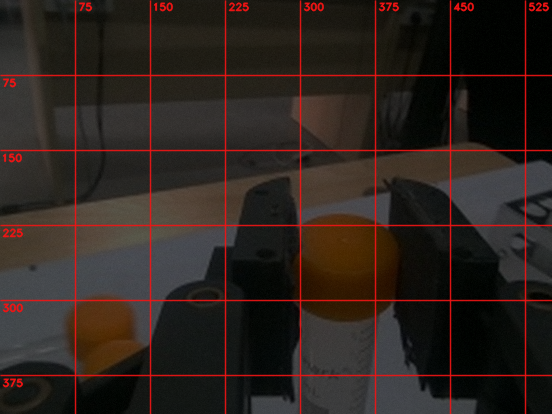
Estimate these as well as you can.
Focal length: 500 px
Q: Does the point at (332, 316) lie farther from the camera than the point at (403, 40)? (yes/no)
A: no
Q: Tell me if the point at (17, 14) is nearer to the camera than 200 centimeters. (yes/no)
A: no
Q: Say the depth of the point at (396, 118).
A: approximately 190 centimeters
